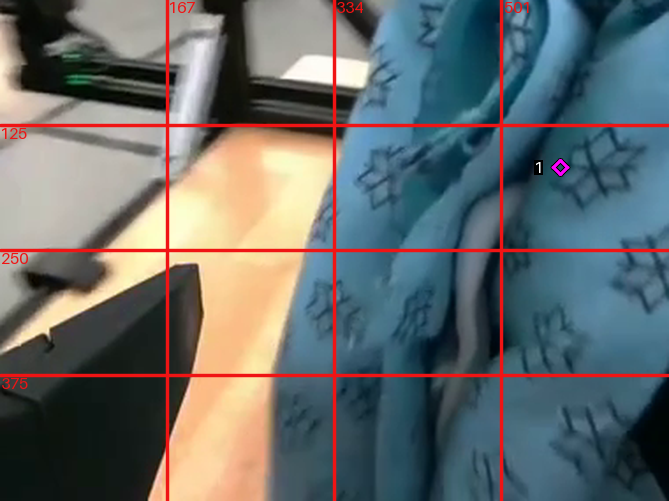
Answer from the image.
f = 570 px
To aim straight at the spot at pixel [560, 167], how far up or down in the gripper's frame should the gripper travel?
Up by 3.3 cm
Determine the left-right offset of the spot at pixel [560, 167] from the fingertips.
Right by 1.9 cm
